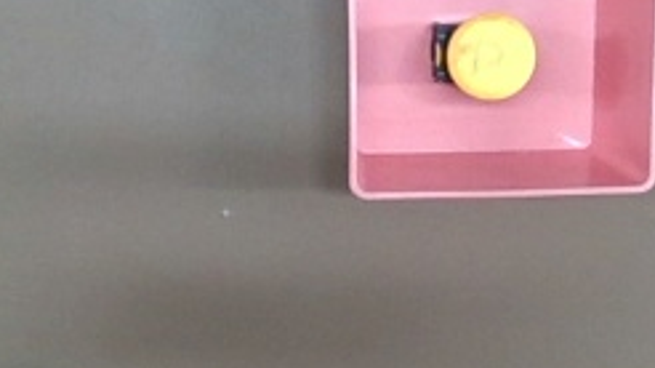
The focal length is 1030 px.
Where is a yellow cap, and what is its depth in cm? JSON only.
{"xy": [493, 54], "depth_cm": 45.4}
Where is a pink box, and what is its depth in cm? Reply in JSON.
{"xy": [576, 134], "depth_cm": 54.4}
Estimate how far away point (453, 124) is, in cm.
54.1
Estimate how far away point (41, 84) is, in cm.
53.6
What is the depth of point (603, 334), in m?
0.564
